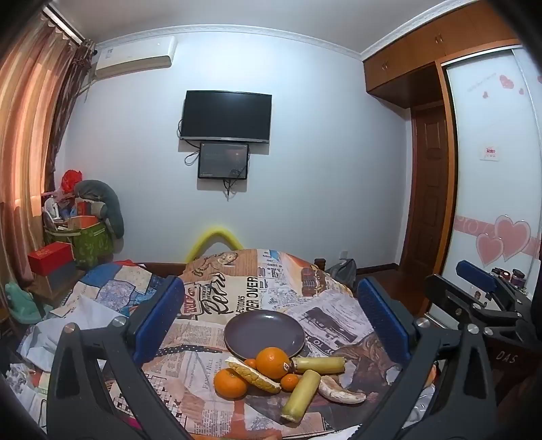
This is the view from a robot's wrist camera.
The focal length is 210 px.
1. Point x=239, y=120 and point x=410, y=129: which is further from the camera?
Point x=410, y=129, by depth.
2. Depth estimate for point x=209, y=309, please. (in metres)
It's 0.55 m away.
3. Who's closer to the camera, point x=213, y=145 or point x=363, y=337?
Should be point x=363, y=337.
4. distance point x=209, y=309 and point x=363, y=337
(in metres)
roughly 0.45 m
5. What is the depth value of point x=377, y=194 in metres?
Estimated at 2.04 m.
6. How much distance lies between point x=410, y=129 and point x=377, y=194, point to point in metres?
Roughly 0.99 m.
